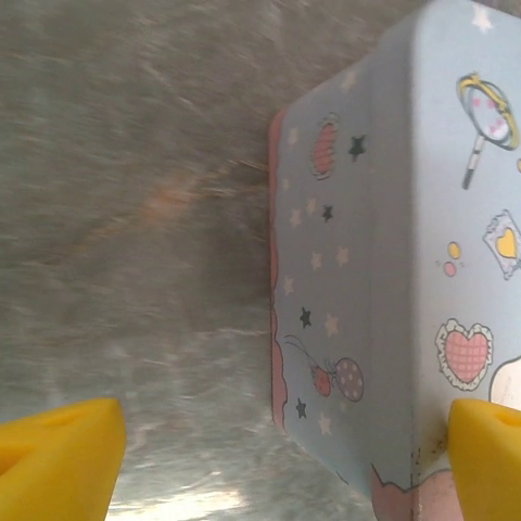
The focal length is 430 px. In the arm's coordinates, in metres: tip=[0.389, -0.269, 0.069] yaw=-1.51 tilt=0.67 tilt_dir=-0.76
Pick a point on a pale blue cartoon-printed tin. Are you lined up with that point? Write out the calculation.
Pale blue cartoon-printed tin: pixel (402, 239)
Going straight down, the gripper lands at: (199, 363)
Gap right in the image ≈ 0.021 m
Gap up in the image ≈ 0.040 m
Image right, in the arm's axes = (cos(yaw), sin(yaw)) = (cos(-1.51), sin(-1.51)) = (0.061, -0.998)
Image up, in the arm's axes = (-sin(yaw), cos(yaw)) = (0.998, 0.061)
Move = gap right * image right + gap up * image up = 0.021 * (0.061, -0.998) + 0.040 * (0.998, 0.061) = (0.041, -0.019) m
New position = tip + move = (0.389, -0.269) + (0.041, -0.019) = (0.430, -0.288) m
Distance to move = sqrt(0.041^2 + (-0.019)^2) = 0.045 m
Lined up (within 0.02 m)? 0.045 >= 0.02, so no
